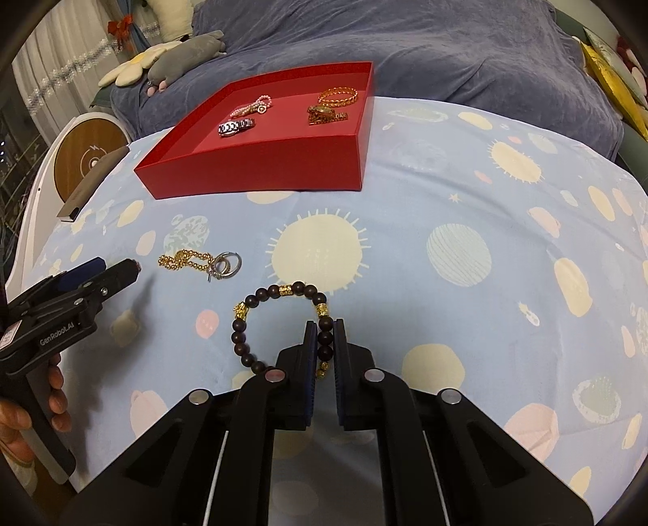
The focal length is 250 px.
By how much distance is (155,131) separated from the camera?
83.1cm

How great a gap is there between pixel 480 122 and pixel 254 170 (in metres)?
0.280

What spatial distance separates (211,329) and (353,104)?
303mm

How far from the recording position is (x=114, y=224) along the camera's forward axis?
237 millimetres

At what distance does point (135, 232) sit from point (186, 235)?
9.0 centimetres

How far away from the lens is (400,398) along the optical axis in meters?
0.066

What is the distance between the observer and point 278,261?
0.539 ft

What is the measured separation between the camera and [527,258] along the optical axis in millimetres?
134

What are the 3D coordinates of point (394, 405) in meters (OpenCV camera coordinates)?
(0.021, 0.042, 0.063)

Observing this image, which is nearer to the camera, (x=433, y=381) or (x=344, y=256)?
(x=433, y=381)

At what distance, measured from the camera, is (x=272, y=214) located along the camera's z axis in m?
0.190

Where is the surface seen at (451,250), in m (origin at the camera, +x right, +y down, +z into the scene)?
(0.083, -0.008, 0.149)

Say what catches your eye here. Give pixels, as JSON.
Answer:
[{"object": "dark bead bracelet", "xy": [259, 298]}]

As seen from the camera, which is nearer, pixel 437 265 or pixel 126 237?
pixel 437 265

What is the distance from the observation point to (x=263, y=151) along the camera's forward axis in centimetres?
16.8

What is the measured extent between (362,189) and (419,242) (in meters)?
0.064

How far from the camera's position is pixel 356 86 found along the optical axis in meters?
0.300

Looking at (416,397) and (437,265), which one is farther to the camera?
(437,265)
